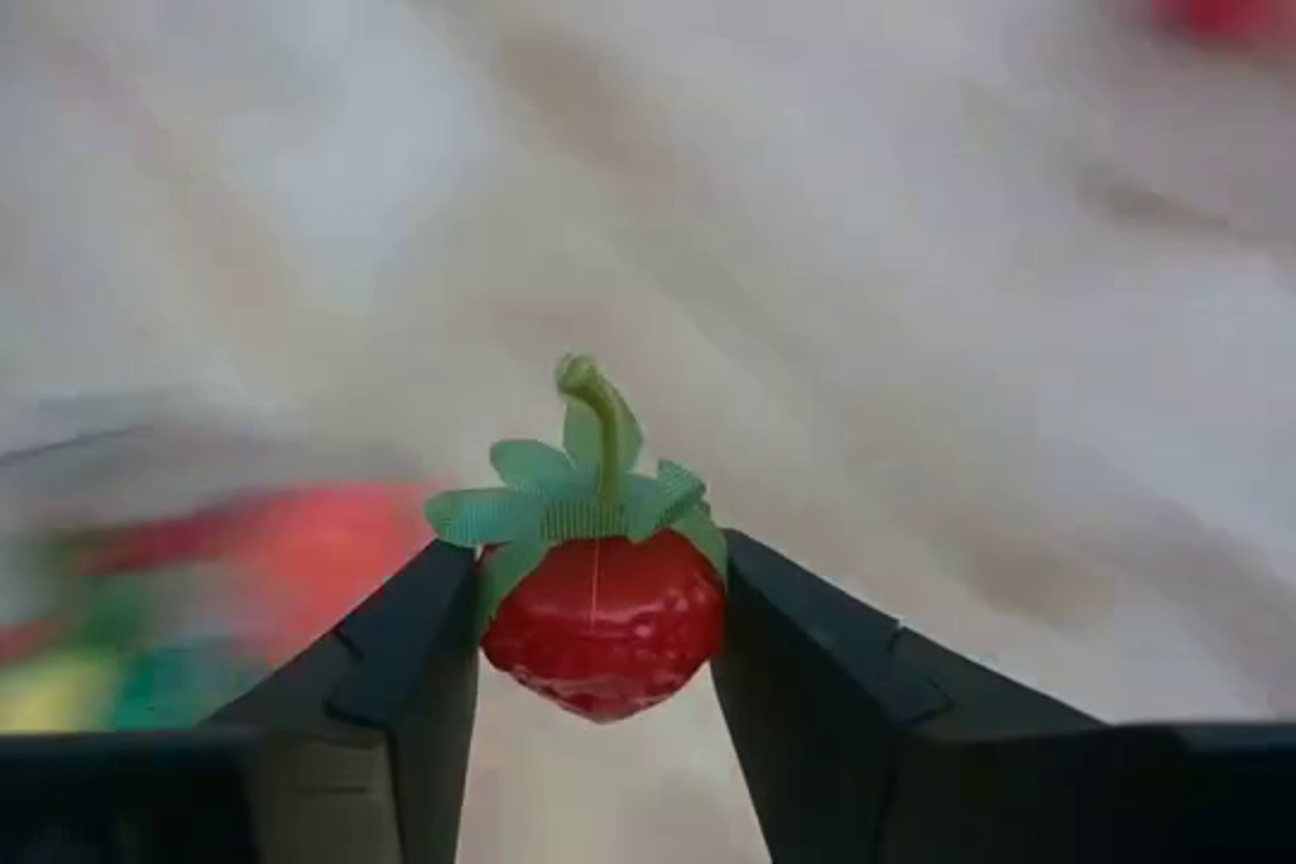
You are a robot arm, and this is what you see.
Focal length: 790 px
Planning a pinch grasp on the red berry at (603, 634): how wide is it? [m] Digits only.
0.024

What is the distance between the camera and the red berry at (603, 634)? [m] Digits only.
0.086

